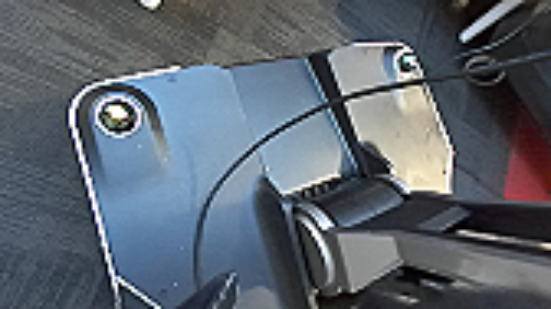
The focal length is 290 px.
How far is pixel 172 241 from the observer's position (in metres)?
0.399

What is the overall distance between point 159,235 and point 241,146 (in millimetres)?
170

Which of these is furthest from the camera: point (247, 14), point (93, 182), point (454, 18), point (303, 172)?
point (454, 18)

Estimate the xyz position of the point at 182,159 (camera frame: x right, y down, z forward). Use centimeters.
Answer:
(-12.6, -0.5, 41.5)

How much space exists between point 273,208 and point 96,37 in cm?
54.8

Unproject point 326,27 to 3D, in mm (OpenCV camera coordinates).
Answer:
(170, -420, 914)

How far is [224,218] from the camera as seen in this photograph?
1.415ft

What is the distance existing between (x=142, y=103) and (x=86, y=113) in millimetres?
68

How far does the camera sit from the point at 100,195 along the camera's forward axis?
371 millimetres

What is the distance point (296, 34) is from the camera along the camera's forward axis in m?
0.867

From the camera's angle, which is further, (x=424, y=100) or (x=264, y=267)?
(x=424, y=100)

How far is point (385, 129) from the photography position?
582 millimetres

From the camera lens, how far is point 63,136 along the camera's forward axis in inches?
23.51

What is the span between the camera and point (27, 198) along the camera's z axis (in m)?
0.565

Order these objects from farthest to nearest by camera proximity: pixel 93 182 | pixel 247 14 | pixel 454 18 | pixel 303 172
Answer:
pixel 454 18
pixel 247 14
pixel 303 172
pixel 93 182

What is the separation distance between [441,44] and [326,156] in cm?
98.2

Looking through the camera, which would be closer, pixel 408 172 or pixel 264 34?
pixel 408 172

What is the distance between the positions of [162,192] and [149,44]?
44.4 cm

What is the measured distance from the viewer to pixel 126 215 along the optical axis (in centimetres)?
38.0

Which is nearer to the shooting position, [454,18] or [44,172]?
[44,172]

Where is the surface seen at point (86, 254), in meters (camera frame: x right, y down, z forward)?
(-0.381, 0.189, 0.603)

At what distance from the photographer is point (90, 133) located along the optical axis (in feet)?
1.235

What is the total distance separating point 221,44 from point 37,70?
400 millimetres
